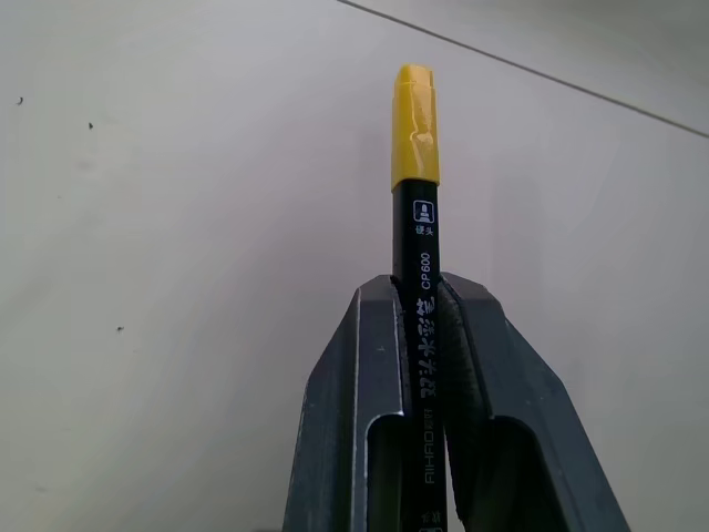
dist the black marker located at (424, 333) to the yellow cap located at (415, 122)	5 centimetres
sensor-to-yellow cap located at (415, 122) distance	10 centimetres
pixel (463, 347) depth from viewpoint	7 centimetres
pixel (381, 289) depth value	8 centimetres
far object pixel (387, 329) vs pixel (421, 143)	pixel (421, 143)
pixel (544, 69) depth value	18 centimetres
